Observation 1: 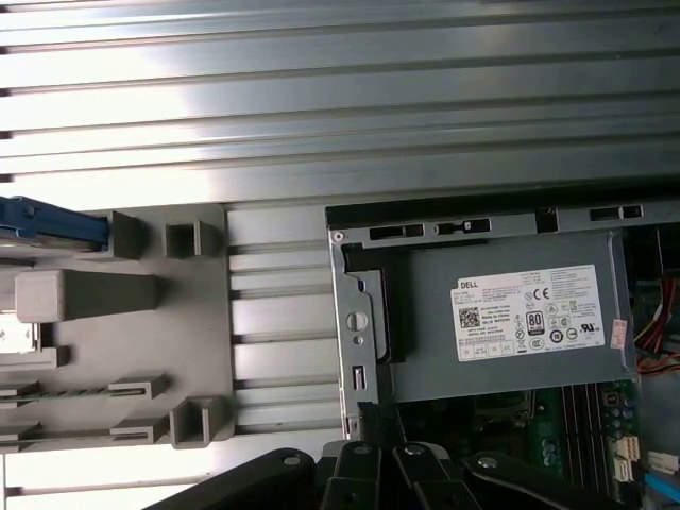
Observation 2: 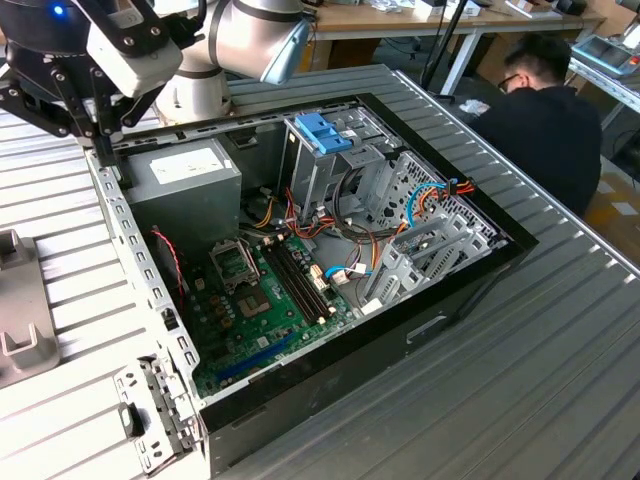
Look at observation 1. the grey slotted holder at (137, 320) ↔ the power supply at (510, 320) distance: 30 centimeters.
